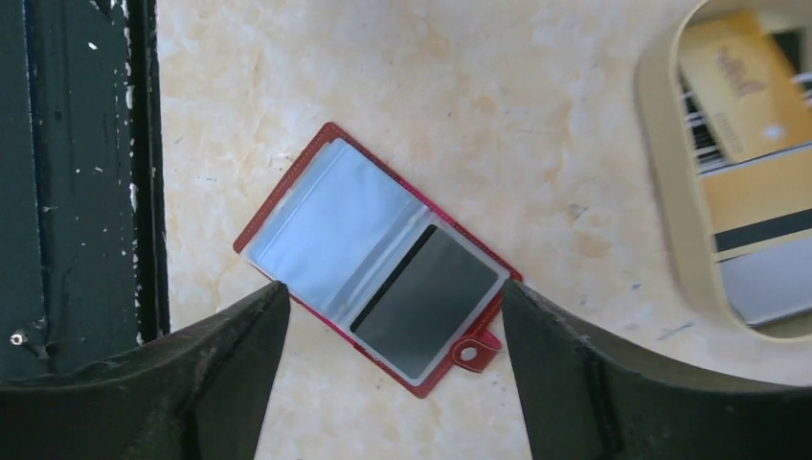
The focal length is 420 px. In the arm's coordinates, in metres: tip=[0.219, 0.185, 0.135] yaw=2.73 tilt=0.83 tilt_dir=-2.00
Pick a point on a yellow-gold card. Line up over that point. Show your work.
Yellow-gold card: pixel (736, 67)
Going straight down, the gripper lands at: (394, 260)
Gap right in the image: about 0.193 m
Gap up in the image: about 0.111 m
Image right, in the arm's axes = (cos(yaw), sin(yaw)) = (cos(2.73), sin(2.73)) = (-0.916, 0.400)
Image up, in the arm's axes = (-sin(yaw), cos(yaw)) = (-0.400, -0.916)
Move = gap right * image right + gap up * image up = 0.193 * (-0.916, 0.400) + 0.111 * (-0.400, -0.916) = (-0.221, -0.024) m
Goal = tip + move = (0.219, 0.185) + (-0.221, -0.024) = (-0.002, 0.161) m
Length of the move = sqrt((-0.221)^2 + (-0.024)^2) = 0.222 m
Lined up already (within 0.02 m)? 0.222 >= 0.02, so no
